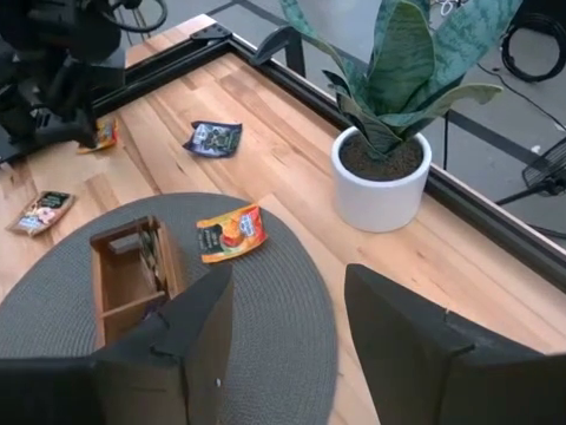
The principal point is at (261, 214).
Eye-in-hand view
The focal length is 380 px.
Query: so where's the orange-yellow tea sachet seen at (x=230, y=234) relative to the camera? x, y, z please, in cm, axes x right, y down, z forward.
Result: (-3.0, 2.1, 42.7)
